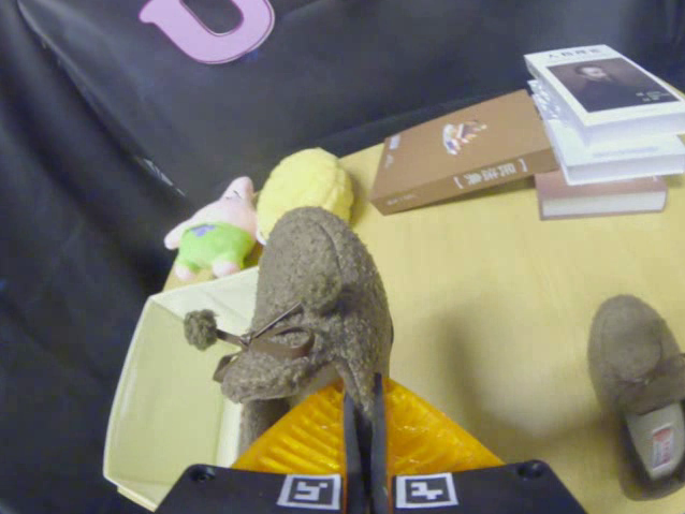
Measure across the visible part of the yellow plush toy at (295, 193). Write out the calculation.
Real size: about 15.1 cm
Edge pixels: (257, 203), (350, 180)
Apparent size = sqrt((350 - 257)^2 + (203 - 180)^2) = 96 px
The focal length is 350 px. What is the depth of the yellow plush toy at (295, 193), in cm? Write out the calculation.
Distance from the camera = focal length * real size / apparent size = 350 * 15.1 / 96 = 55.1 cm
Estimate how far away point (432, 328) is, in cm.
38.8
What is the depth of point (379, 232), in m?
0.52
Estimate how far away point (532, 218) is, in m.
0.41
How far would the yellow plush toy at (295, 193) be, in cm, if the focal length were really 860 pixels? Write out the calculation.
Distance from the camera = focal length * real size / apparent size = 860 * 15.1 / 96 = 135.3 cm
